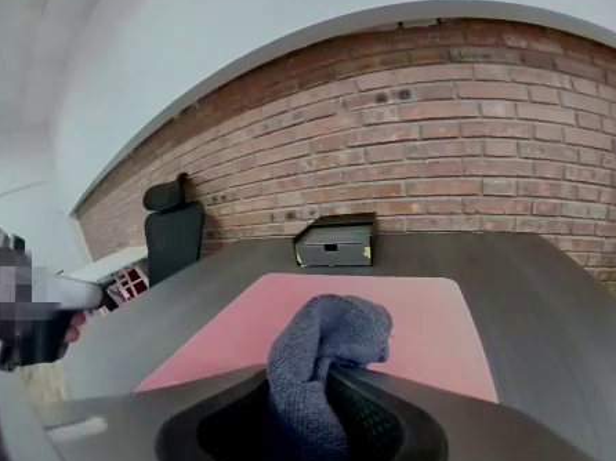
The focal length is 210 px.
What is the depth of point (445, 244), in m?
0.523
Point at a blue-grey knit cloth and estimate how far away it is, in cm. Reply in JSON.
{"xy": [336, 329], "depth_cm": 10.3}
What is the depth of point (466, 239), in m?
0.530
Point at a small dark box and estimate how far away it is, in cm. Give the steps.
Pixel: (332, 240)
Endpoints: (294, 239), (373, 239)
Size in pixels = 373 - 294 = 79 px
Actual size ≈ 21.0 cm
Depth = focal length · actual size / size in pixels = 210 · 21.0 / 79 = 55.8 cm
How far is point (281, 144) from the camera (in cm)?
72.0
